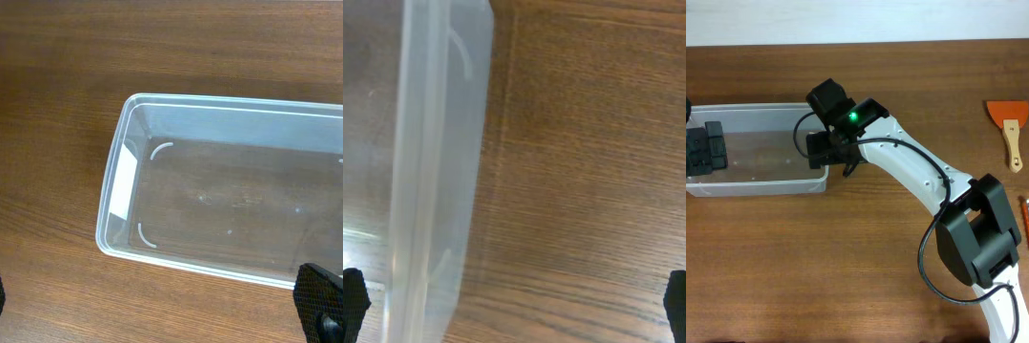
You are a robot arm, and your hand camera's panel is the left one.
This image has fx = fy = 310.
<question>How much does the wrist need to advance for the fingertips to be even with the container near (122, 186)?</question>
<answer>Along the gripper's pointing direction, the container near (122, 186) lies ahead of the fingertips by 26 centimetres.</answer>
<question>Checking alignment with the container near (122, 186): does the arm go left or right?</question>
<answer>With the gripper as reference, the container near (122, 186) sits to the left.</answer>
